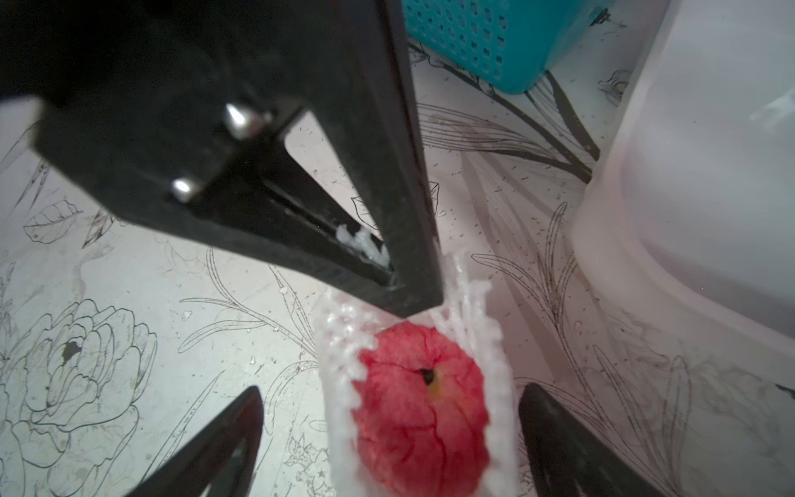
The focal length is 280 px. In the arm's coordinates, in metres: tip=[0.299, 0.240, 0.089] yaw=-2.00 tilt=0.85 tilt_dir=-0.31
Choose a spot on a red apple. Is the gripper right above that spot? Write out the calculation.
Red apple: at (420, 418)
Going straight down, the gripper lands at: (396, 400)
Gap right in the picture ~ 0.009 m
Gap up in the picture ~ -0.005 m
Picture right, in the arm's axes = (cos(yaw), sin(yaw)) = (cos(-2.00), sin(-2.00)) = (-0.416, -0.909)
Picture up, in the arm's axes = (-sin(yaw), cos(yaw)) = (0.909, -0.416)
Move = gap right * picture right + gap up * picture up = 0.009 * (-0.416, -0.909) + (-0.005) * (0.909, -0.416) = (-0.008, -0.006) m
Goal = tip + move = (0.299, 0.240) + (-0.008, -0.006) = (0.291, 0.234) m
Length of the move = sqrt((-0.008)**2 + (-0.006)**2) = 0.010 m
Lined up (within 0.02 m)? 0.010 < 0.02, so yes
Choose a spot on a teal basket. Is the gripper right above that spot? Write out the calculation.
Teal basket: at (503, 38)
Going straight down, the gripper lands at: (396, 400)
Gap right in the picture ~ 0.066 m
Gap up in the picture ~ 0.192 m
Picture right, in the arm's axes = (cos(yaw), sin(yaw)) = (cos(-2.00), sin(-2.00)) = (-0.416, -0.909)
Picture up, in the arm's axes = (-sin(yaw), cos(yaw)) = (0.909, -0.416)
Move = gap right * picture right + gap up * picture up = 0.066 * (-0.416, -0.909) + 0.192 * (0.909, -0.416) = (0.147, -0.140) m
Goal = tip + move = (0.299, 0.240) + (0.147, -0.140) = (0.446, 0.100) m
Length of the move = sqrt(0.147**2 + (-0.140)**2) = 0.203 m
Lined up (within 0.02 m)? 0.203 >= 0.02, so no
